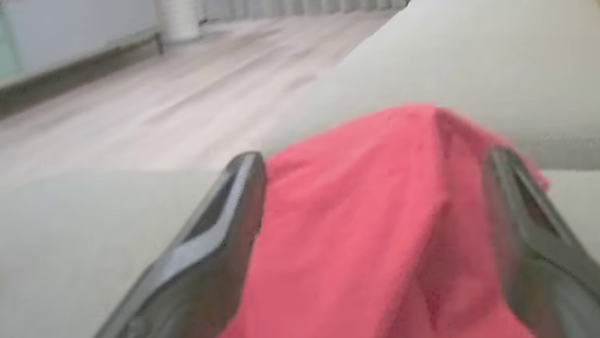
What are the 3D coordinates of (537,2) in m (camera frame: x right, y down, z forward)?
(0.584, -0.410, 1.243)

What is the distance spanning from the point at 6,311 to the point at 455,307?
31.4cm

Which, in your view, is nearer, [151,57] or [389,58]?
[389,58]

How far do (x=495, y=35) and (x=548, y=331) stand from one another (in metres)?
0.965

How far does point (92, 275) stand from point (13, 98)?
2.752 m

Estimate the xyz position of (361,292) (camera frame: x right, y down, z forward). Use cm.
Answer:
(2.4, 4.7, 21.0)

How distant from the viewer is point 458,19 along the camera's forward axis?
3.832ft

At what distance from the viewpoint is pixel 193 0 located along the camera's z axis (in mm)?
3651

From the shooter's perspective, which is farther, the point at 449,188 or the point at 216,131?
the point at 216,131

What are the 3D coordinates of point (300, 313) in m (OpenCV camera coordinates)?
(0.001, 0.057, 0.222)

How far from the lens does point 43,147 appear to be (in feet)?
6.656

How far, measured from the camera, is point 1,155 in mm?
2014

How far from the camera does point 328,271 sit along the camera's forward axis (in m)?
0.224

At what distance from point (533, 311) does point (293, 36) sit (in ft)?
10.840

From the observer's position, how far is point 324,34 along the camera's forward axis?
10.470 ft

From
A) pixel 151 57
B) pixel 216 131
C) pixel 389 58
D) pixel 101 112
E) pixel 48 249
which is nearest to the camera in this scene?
pixel 48 249

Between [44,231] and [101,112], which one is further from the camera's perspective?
[101,112]

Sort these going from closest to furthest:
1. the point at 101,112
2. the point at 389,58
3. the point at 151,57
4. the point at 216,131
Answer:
the point at 389,58 < the point at 216,131 < the point at 101,112 < the point at 151,57

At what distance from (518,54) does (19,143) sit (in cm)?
188.6

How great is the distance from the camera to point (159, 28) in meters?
3.327

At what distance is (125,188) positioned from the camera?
1.864 feet

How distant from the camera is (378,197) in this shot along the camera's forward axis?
0.237m

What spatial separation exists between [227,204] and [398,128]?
0.179 metres
